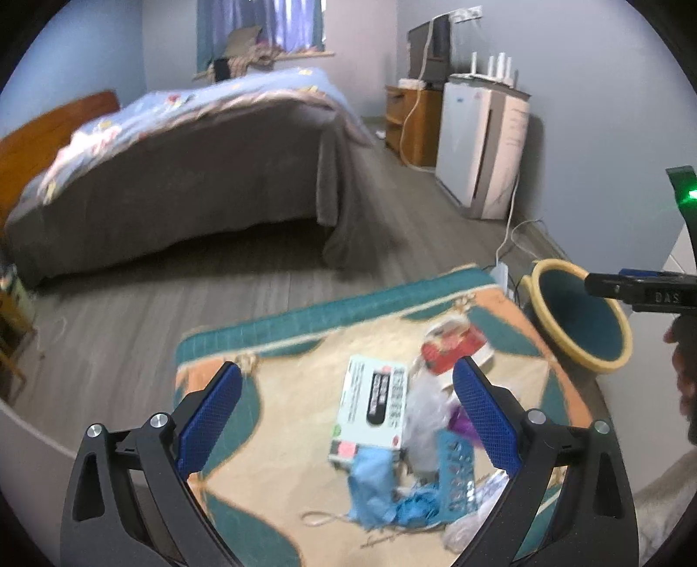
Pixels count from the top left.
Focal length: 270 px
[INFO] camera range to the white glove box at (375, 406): 0.269 m
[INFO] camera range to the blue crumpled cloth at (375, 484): 0.178 m
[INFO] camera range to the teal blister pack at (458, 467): 0.200 m
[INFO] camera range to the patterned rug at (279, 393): 0.297 m
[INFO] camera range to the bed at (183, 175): 0.621 m
